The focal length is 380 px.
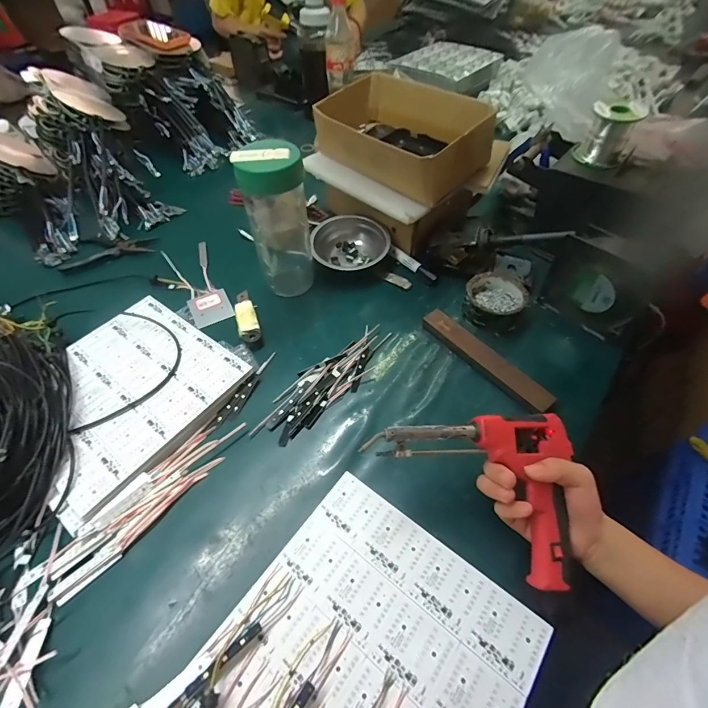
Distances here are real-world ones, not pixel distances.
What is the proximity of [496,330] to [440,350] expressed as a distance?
85 millimetres

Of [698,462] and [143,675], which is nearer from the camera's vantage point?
[143,675]

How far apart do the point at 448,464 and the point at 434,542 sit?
0.08 m

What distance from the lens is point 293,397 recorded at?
1.553 feet

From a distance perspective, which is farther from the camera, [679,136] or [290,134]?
[290,134]

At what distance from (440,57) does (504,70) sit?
0.19 m

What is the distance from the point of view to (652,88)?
1.00 meters

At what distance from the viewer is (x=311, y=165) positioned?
63.7 cm

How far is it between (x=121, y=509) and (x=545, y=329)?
57.9 centimetres

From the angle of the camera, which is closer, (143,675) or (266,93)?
(143,675)

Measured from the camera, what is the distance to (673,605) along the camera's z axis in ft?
1.07

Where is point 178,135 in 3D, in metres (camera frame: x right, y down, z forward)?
(-0.389, -0.485, 0.847)

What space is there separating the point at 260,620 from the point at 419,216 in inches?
20.74

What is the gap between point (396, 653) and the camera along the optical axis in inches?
12.69

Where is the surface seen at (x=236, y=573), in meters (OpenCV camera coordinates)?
(-0.113, 0.209, 0.365)

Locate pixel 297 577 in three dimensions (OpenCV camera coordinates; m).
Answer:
(-0.053, 0.210, 0.360)

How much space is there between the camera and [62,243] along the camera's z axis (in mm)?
656

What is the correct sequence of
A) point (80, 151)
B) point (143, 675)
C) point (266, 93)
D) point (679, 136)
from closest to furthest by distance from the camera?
point (143, 675)
point (679, 136)
point (80, 151)
point (266, 93)

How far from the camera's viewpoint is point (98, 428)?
43.6cm

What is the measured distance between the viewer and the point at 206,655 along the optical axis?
32.0cm

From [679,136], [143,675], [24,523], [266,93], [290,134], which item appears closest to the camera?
[143,675]

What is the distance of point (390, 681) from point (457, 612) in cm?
7.8

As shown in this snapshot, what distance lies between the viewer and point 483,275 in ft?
1.83
